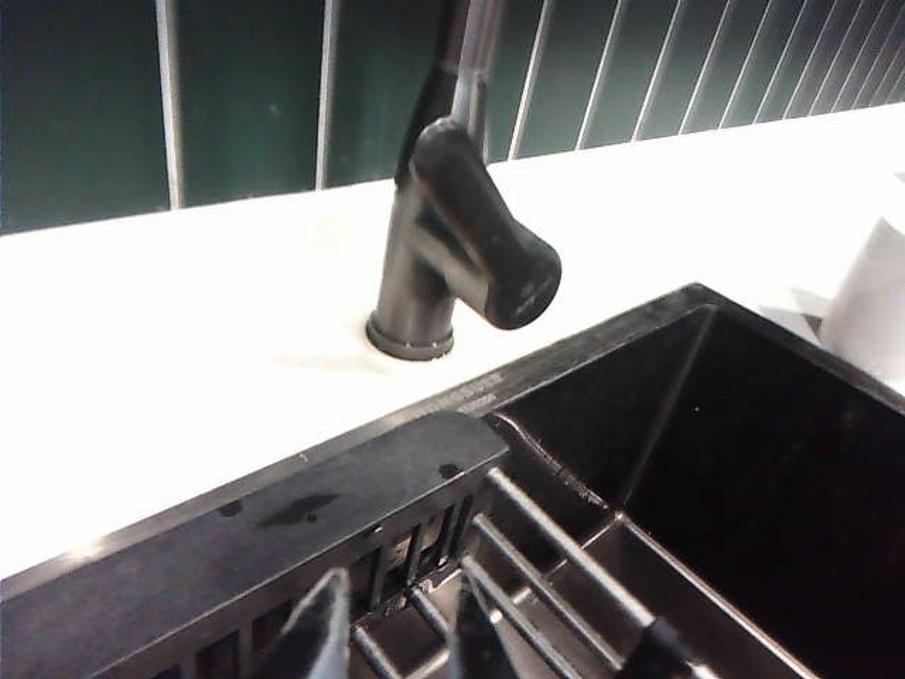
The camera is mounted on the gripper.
Q: Along the approach axis only, how far from the fingertips to the slatted black rack at (426, 567)?
Options: 145 mm | 249 mm | 740 mm | 430 mm
A: 145 mm
